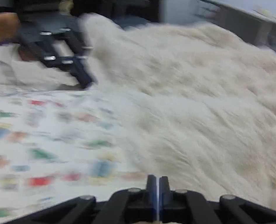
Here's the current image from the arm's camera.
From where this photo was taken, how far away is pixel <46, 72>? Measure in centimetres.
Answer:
around 62.1cm
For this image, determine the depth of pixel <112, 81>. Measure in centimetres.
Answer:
around 58.6cm
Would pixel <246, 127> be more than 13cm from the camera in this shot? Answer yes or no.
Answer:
yes
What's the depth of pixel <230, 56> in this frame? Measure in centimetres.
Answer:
around 78.5cm
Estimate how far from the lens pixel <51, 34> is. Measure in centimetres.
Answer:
around 27.5cm
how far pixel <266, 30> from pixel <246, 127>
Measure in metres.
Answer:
around 1.509m
